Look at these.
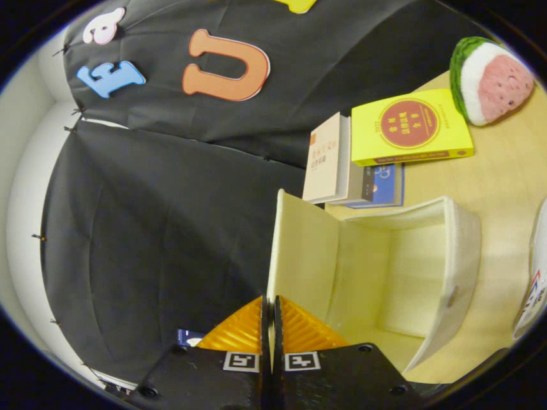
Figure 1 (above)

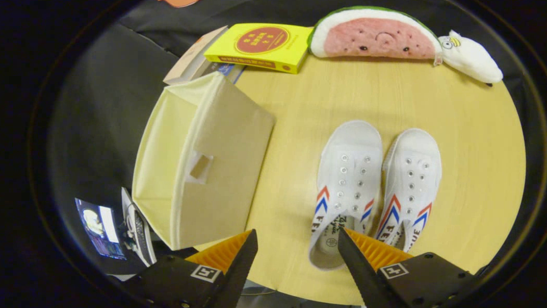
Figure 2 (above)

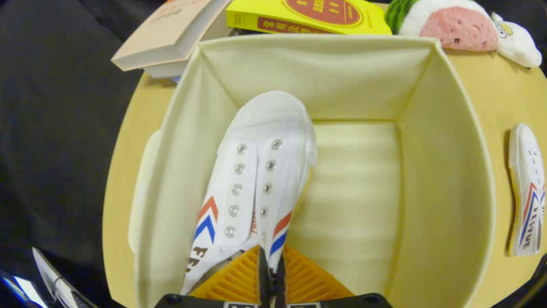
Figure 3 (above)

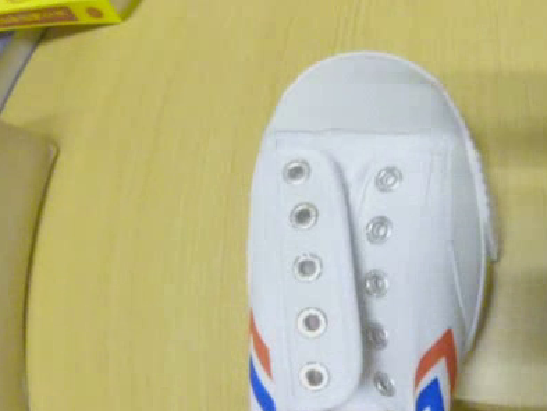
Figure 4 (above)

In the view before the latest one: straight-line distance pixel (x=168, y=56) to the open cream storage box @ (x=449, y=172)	35.0 centimetres
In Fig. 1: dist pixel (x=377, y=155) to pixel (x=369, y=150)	2.4 centimetres
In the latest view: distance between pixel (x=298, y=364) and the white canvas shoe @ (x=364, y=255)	4.4 centimetres
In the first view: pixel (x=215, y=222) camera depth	86.2 centimetres
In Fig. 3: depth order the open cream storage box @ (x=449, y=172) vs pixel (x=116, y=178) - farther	Pixel (x=116, y=178)
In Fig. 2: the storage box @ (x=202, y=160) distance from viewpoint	19.2 centimetres
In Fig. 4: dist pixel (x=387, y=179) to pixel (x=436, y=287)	4.3 centimetres
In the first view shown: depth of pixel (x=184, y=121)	77.5 centimetres
